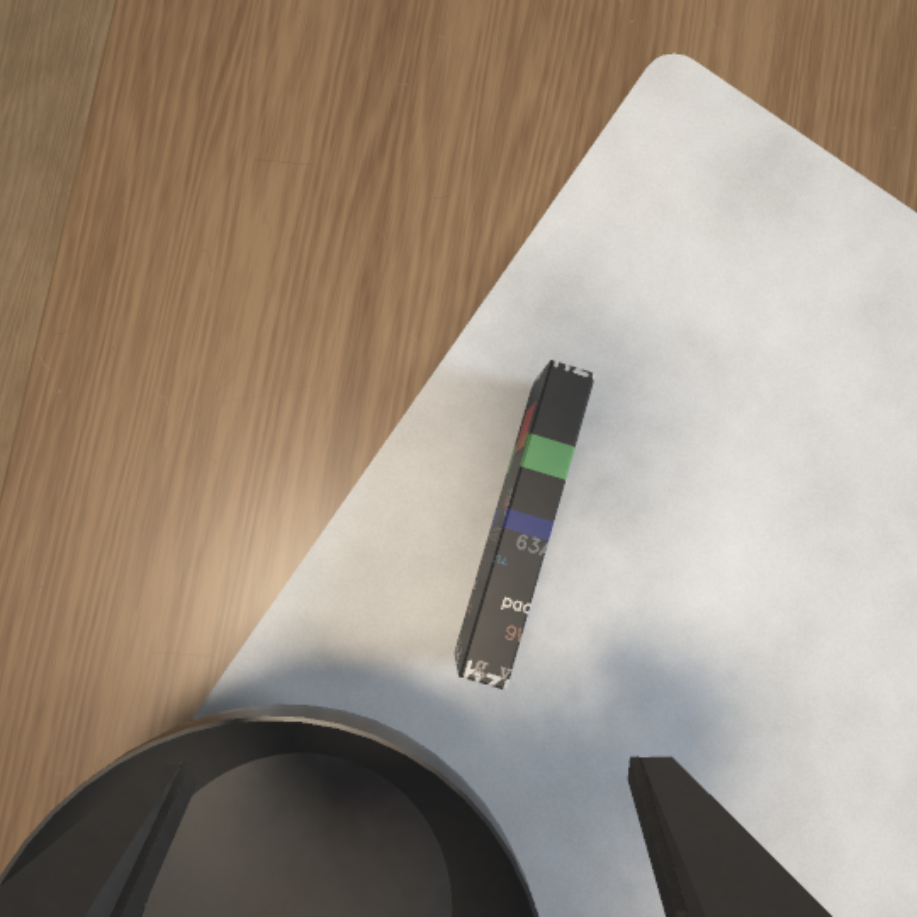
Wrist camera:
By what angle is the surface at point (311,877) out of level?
0 deg
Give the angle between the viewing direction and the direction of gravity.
5 deg
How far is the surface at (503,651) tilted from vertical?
90 deg
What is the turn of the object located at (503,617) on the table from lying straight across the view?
73 deg
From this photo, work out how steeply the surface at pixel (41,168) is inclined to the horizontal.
0 deg
